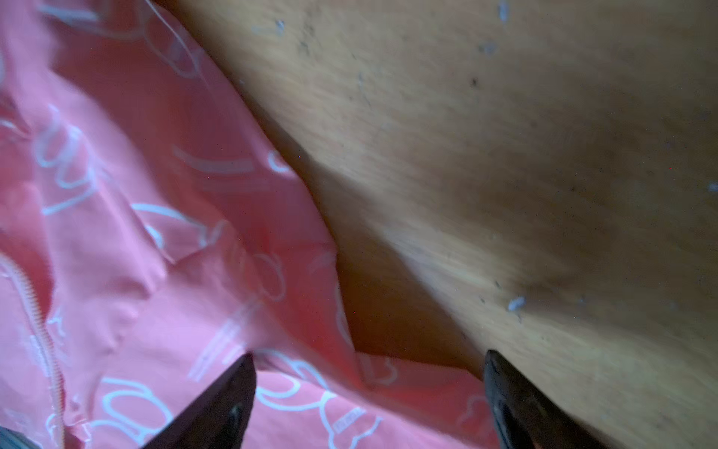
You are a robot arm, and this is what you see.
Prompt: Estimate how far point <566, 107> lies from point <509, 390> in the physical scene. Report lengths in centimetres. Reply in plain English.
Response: The distance from point <509, 390> to point <566, 107> is 9.3 cm.

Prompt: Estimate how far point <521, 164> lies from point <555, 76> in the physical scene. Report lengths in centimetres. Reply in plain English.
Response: The distance from point <555, 76> to point <521, 164> is 3.0 cm.

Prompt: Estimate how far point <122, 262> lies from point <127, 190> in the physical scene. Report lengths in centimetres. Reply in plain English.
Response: The distance from point <127, 190> to point <122, 262> is 3.3 cm.

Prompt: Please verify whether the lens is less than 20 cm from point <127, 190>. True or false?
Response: True

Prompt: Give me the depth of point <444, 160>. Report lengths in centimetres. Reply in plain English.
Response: The depth at point <444, 160> is 10.6 cm.

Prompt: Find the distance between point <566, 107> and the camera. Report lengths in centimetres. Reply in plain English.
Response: The distance from the camera to point <566, 107> is 9.1 cm.

